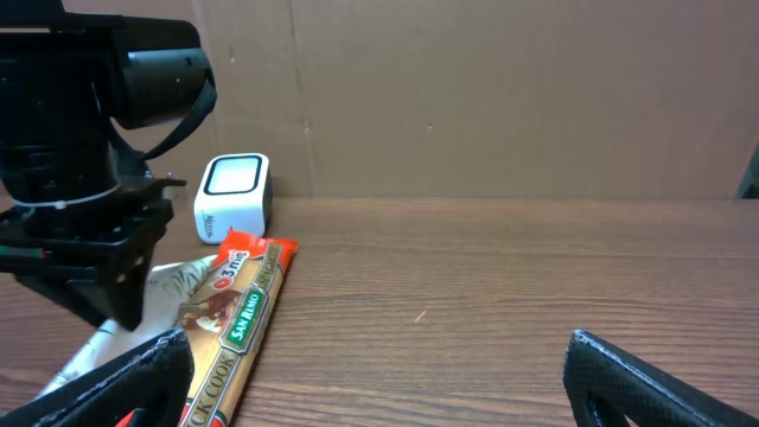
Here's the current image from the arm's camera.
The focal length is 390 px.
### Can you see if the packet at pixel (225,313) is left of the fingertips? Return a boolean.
true

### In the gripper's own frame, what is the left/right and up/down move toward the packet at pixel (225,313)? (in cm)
13.1cm left / 14.7cm down

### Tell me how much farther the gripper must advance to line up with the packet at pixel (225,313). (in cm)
19.3cm

